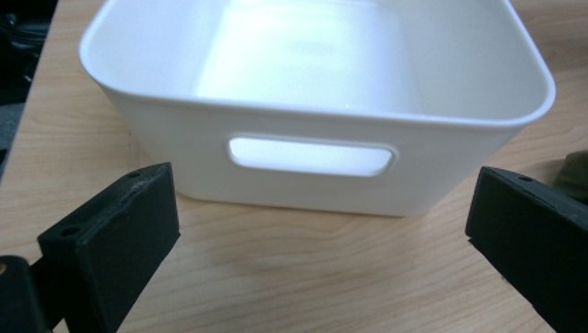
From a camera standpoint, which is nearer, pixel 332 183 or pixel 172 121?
pixel 172 121

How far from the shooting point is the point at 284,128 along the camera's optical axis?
11.9 centimetres

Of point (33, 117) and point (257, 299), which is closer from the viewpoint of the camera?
point (257, 299)

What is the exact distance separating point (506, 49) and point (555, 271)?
0.14 meters

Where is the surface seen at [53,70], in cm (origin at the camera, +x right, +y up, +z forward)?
(-20.5, 8.2, 25.4)

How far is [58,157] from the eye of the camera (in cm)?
20.5

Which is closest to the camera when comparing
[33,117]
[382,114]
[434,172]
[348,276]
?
[382,114]

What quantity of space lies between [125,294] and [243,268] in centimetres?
10.8

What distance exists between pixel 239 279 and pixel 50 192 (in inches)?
5.31

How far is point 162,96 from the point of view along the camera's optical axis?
110 millimetres

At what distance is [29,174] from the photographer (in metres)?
0.20

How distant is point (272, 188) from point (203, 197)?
1.90 inches

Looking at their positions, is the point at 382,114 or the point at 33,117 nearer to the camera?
the point at 382,114

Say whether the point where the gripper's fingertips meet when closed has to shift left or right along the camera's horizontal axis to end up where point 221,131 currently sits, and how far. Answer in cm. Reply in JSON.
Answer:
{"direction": "left", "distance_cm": 4.0}

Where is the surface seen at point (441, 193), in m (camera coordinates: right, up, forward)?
(0.080, -0.014, 0.163)

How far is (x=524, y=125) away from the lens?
113 millimetres

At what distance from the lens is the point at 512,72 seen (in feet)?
0.49

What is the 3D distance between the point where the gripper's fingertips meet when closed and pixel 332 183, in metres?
0.04

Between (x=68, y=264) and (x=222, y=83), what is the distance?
0.713ft

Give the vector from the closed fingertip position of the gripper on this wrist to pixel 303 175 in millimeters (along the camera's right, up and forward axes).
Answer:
(-5, 3, 38)

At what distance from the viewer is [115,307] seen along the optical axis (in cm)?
6.3

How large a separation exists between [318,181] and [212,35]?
20.6 centimetres

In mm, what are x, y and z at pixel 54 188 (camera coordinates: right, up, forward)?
(-154, -14, 192)

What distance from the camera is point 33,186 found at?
192mm

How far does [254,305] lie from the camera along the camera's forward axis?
0.522 feet

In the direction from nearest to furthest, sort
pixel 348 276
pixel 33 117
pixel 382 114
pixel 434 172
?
pixel 382 114 < pixel 434 172 < pixel 348 276 < pixel 33 117

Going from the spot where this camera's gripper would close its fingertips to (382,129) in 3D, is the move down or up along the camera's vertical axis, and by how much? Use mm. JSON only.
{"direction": "up", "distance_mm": 22}
